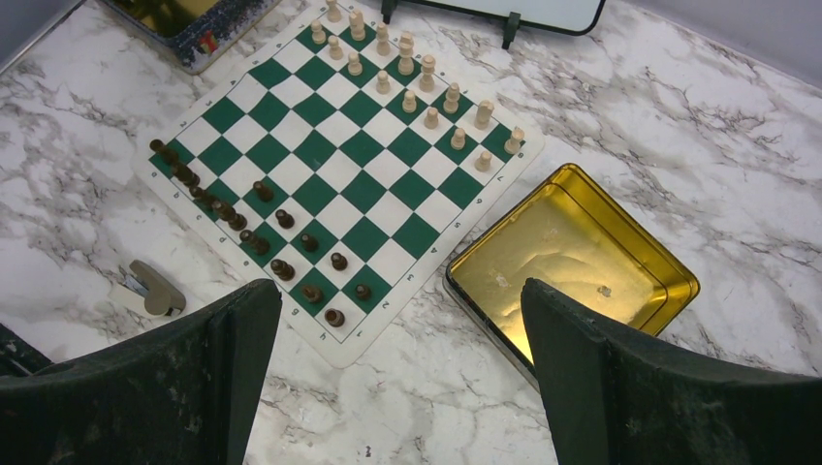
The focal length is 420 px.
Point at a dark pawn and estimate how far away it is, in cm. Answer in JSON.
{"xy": [258, 244], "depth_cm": 42.2}
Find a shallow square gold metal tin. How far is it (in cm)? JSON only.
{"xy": [566, 239], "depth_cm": 44.0}
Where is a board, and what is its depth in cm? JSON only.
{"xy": [295, 126], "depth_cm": 47.3}
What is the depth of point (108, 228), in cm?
43.8
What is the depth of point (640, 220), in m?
0.451
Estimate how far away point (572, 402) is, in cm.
10.2
